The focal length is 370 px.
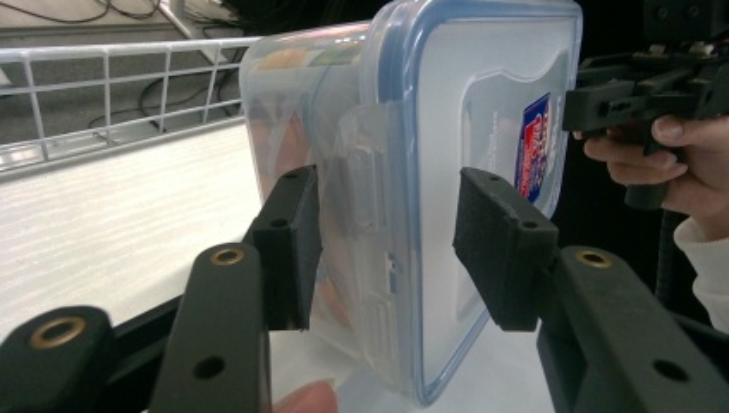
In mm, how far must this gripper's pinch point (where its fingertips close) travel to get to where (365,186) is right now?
16

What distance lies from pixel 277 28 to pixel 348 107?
187.9 centimetres

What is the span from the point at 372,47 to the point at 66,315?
8.7 centimetres

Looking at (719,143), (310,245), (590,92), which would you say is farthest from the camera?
(719,143)

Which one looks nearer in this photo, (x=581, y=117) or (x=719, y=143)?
(x=581, y=117)

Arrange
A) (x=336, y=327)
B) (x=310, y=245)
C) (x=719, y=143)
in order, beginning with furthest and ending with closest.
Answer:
1. (x=719, y=143)
2. (x=336, y=327)
3. (x=310, y=245)

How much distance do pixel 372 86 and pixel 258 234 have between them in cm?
4.9

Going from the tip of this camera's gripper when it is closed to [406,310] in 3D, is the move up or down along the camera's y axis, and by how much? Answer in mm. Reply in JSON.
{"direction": "down", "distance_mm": 30}

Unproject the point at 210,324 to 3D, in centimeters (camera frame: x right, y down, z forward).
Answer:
(-2.5, 1.9, 6.0)

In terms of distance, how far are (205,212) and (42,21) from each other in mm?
1739

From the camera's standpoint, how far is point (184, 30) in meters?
1.660

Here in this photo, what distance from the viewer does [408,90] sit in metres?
0.097

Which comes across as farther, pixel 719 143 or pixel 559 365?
pixel 719 143

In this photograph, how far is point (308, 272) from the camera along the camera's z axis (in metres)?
0.092

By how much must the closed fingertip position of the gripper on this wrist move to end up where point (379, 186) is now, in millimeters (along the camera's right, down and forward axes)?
(-6, -12, -1)

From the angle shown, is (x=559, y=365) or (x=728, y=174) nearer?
(x=559, y=365)

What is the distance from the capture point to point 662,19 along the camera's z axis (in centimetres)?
25.6

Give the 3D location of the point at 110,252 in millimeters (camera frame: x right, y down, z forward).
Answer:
(-102, 19, 150)

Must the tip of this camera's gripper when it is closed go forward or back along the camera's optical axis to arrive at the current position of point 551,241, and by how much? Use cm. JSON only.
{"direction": "back", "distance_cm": 3.2}

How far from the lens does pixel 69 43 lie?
1340mm

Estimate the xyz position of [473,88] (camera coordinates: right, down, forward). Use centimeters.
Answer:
(4.2, -4.4, 14.1)

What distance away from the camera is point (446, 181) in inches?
5.17

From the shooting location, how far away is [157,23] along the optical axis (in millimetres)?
1653

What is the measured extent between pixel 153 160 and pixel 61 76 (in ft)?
4.737

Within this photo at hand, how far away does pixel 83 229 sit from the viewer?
15.1cm

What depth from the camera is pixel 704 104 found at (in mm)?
205

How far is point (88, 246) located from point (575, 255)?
16.9cm
